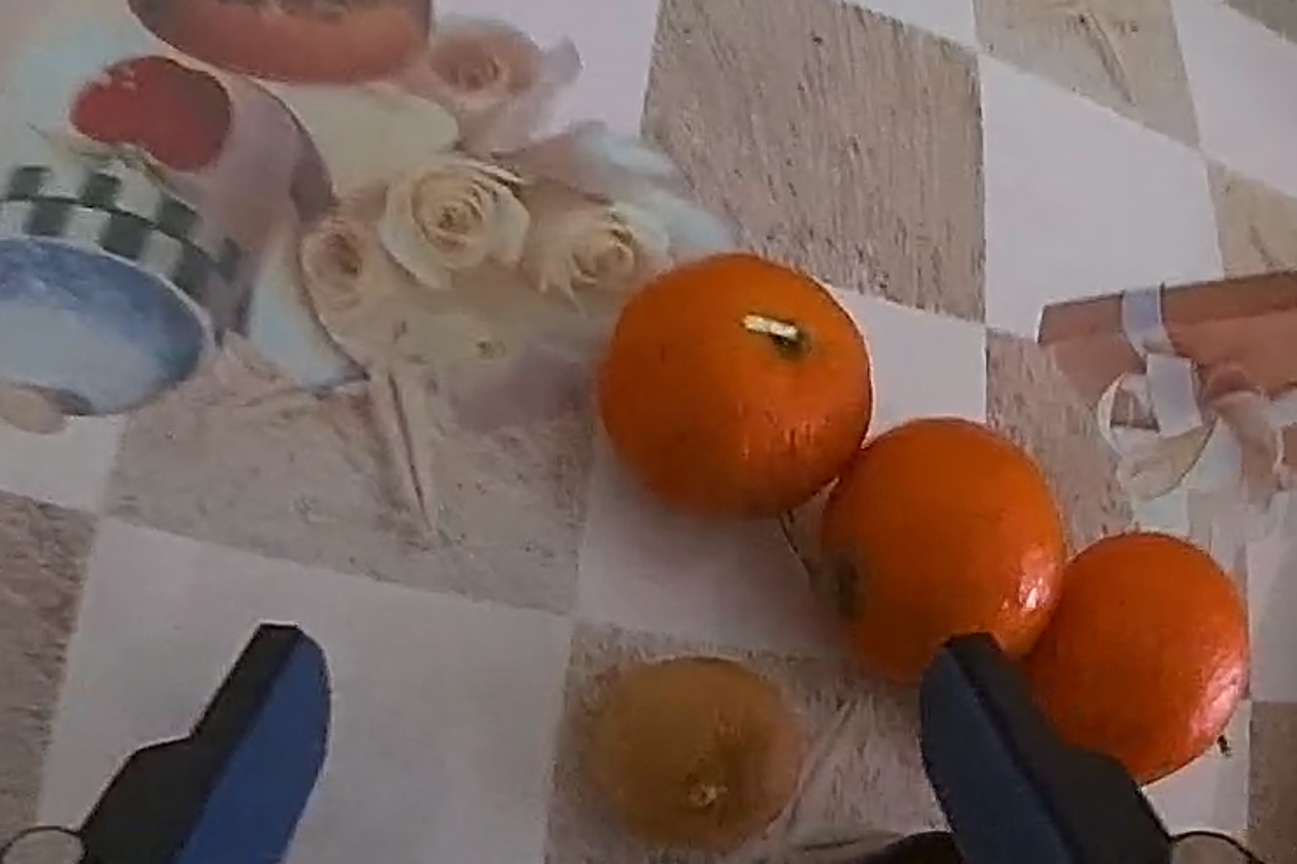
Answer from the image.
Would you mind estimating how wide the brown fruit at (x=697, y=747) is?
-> 3 cm
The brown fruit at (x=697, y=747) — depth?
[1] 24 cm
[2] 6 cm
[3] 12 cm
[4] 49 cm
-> 3
